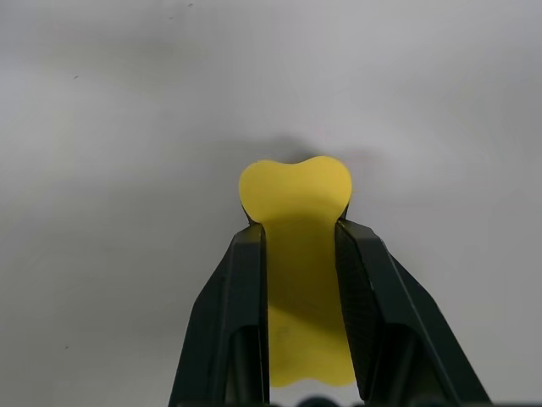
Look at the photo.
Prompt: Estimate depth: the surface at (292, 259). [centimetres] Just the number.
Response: 9.1

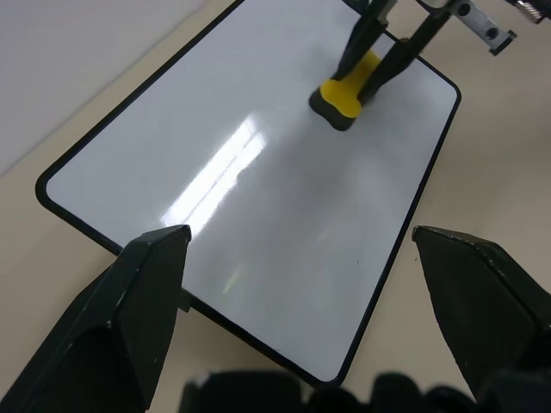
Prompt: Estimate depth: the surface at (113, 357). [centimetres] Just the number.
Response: 6.2

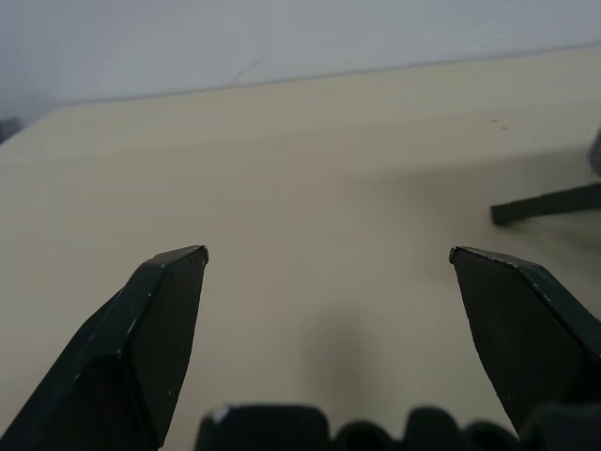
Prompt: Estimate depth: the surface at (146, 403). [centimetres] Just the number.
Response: 6.4

